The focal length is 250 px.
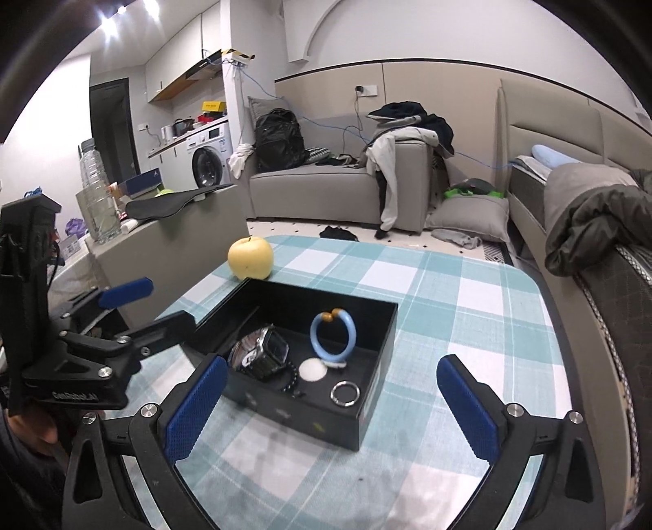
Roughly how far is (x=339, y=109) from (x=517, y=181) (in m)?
1.43

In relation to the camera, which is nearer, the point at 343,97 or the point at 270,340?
the point at 270,340

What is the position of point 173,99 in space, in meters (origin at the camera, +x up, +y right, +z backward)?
(2.503, -2.181, -2.206)

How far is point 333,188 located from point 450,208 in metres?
0.68

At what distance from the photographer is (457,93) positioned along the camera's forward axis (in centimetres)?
124.7

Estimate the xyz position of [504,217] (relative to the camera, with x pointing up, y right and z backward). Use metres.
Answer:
(0.368, 0.961, -1.139)

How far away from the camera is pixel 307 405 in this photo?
14.8 cm

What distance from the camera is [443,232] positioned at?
1.27 m

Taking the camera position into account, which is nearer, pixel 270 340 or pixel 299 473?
pixel 299 473

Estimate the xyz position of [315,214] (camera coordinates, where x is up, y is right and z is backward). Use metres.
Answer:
(0.421, -0.113, -1.515)

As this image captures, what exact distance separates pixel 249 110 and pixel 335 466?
2.19 metres

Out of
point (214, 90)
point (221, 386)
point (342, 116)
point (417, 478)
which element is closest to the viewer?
point (221, 386)

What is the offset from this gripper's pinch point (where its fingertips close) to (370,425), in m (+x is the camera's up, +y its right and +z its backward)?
(-0.090, 0.031, -0.067)

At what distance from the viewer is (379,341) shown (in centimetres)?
25.3

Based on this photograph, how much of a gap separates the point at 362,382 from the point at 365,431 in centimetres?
5.7

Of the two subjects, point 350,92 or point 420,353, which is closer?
point 420,353

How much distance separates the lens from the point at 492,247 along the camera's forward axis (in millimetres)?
1150

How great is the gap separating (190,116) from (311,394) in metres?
3.47

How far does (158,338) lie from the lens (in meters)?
0.11

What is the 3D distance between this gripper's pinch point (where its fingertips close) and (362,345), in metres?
0.14

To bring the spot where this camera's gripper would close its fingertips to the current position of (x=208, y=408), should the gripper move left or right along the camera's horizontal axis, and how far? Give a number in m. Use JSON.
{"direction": "left", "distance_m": 0.051}

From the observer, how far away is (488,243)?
3.895 ft

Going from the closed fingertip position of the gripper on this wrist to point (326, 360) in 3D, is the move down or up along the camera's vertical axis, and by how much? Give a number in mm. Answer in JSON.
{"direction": "down", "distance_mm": 43}

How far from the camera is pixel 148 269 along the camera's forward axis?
1.218ft

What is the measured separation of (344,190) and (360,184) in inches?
4.08

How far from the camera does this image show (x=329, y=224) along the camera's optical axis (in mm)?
1532

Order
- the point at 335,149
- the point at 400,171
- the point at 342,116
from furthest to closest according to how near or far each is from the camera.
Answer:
1. the point at 335,149
2. the point at 342,116
3. the point at 400,171
